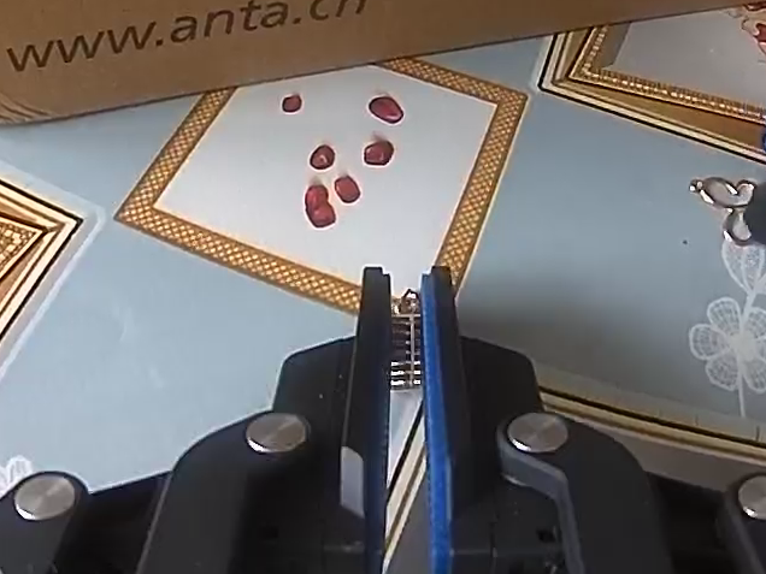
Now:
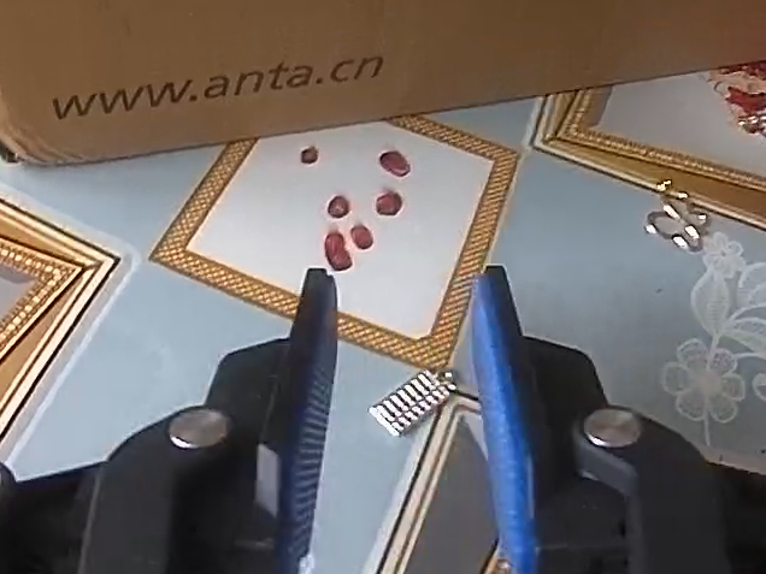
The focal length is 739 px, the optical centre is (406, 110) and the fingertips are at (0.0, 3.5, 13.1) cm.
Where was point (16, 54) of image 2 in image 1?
out of view
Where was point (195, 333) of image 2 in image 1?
[159, 297]
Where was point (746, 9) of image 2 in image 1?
out of view
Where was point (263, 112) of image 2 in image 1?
[237, 57]
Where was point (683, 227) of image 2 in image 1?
[712, 173]
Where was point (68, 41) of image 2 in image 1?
out of view
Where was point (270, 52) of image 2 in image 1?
out of view
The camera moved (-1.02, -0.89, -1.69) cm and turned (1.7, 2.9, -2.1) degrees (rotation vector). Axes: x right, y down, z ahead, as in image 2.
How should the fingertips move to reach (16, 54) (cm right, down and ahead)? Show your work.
Match in image 1: out of view, so can't triangulate
Estimated depth ~ 13.2 cm
Right of the camera ~ -7.8 cm
Down from the camera ~ -1.1 cm
Offset = (right, down, depth) - fingertips = (-7.8, -1.1, 13.2) - (0.0, 3.5, 13.1) = (-7.8, -4.6, 0.1) cm
Between the fingers? no
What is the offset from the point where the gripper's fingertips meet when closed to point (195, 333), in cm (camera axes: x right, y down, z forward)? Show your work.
Match in image 1: (159, 297)
Lens distortion: large, but it mostly cancels out here
With the camera's turn undone = (159, 297) rotated by (-1.7, -2.9, 2.1) degrees = (107, 314)
Shift in x = 107 - 195 = -88 px
Pixels from centre = 107 - 406 = -299 px
Depth = (focal length * move right - pixels from centre * move ahead) / shift = (739 * (-1.02) - (-299) * (-1.69)) / (-88) = (-753.78 - 505.31) / (-88) = -1259.09 / (-88) = 14.3 cm
Right of the camera ~ -4.3 cm
Down from the camera ~ 4.6 cm
Offset = (right, down, depth) - fingertips = (-4.3, 4.6, 14.3) - (0.0, 3.5, 13.1) = (-4.3, 1.1, 1.2) cm
Between the fingers? maybe
